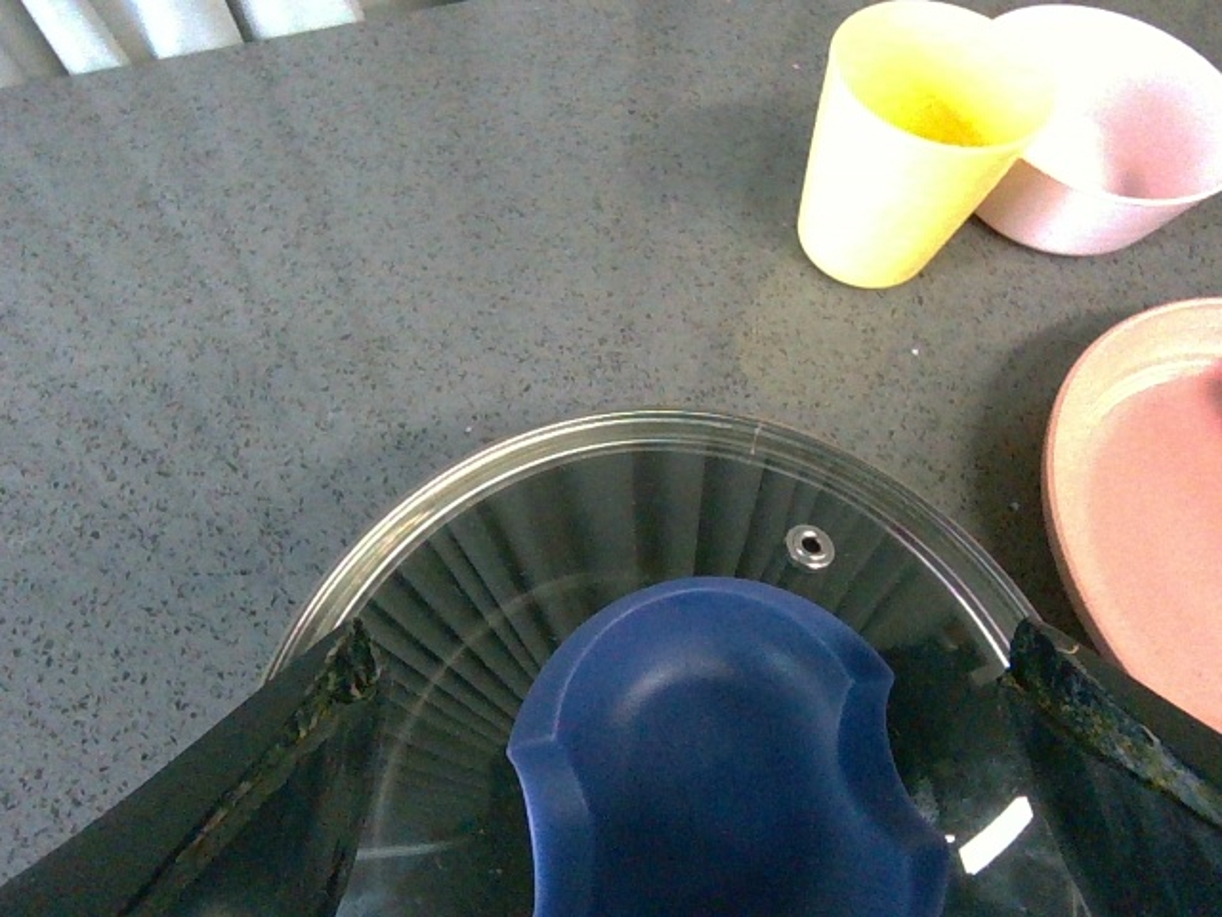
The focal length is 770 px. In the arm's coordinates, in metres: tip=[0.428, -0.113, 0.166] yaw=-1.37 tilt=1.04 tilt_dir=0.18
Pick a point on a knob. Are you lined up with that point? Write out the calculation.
Knob: at (726, 765)
Where the gripper would land if lowered vertically: (670, 645)
Error right in the image ≈ 0.008 m
Error up in the image ≈ -0.016 m
Image right, in the arm's axes = (cos(yaw), sin(yaw)) = (cos(-1.37), sin(-1.37)) = (0.199, -0.980)
Image up, in the arm's axes = (-sin(yaw), cos(yaw)) = (0.980, 0.199)
Move = error right × image right + error up × image up = 0.008 × (0.199, -0.980) + (-0.016) × (0.980, 0.199) = (-0.014, -0.011) m
New position = tip + move = (0.428, -0.113) + (-0.014, -0.011) = (0.414, -0.124) m
Length of the move = √((-0.014)² + (-0.011)²) = 0.018 m
Lined up (within 0.02 m)? 0.018 < 0.02, so yes
